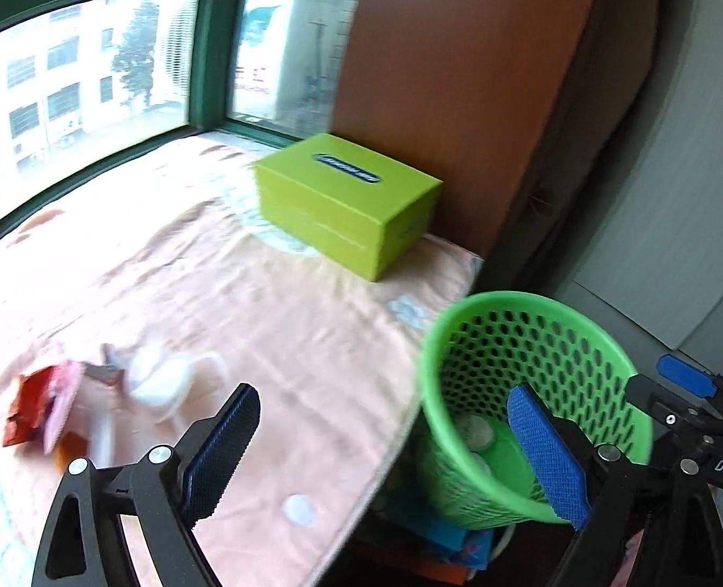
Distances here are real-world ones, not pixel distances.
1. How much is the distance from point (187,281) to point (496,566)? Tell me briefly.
About 67.0 cm.
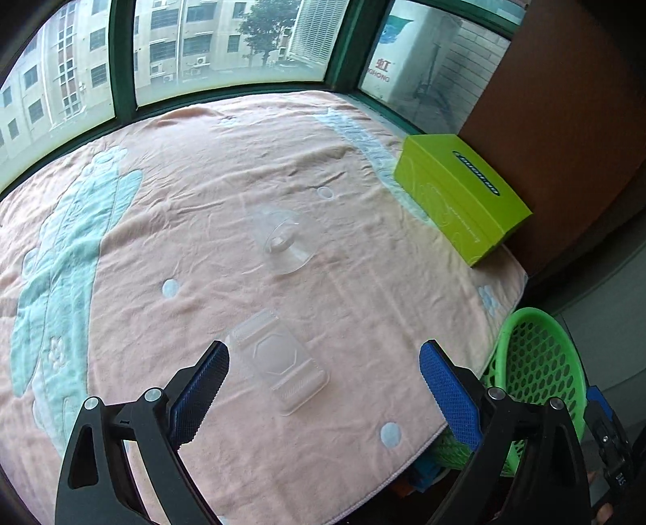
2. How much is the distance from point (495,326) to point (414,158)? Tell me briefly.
About 27.2 cm.
